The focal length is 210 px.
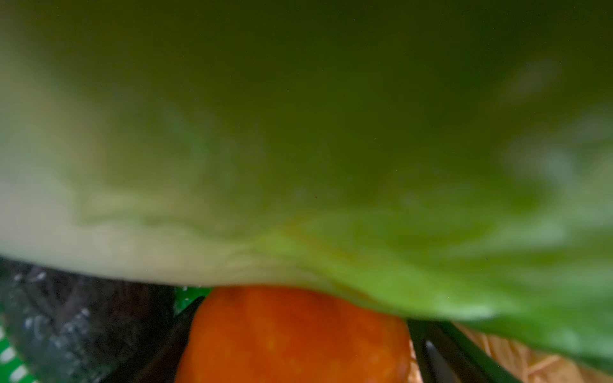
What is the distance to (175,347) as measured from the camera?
0.07 m

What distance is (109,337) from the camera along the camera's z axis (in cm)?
6.4

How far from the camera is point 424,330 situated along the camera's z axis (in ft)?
0.27

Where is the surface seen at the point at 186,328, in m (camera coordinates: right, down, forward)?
(-0.046, 0.049, 0.080)

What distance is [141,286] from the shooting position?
0.07 m

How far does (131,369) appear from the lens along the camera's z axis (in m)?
0.06

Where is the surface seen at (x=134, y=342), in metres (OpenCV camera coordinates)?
(-0.056, 0.046, 0.069)

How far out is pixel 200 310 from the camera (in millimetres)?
70

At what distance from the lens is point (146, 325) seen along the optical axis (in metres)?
0.07

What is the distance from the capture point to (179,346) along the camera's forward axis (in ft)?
0.25

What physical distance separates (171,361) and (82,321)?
0.03 meters

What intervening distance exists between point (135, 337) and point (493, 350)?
0.696 ft

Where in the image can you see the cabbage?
(298, 166)

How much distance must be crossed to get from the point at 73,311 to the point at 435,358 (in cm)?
11.5

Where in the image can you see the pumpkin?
[291, 334]
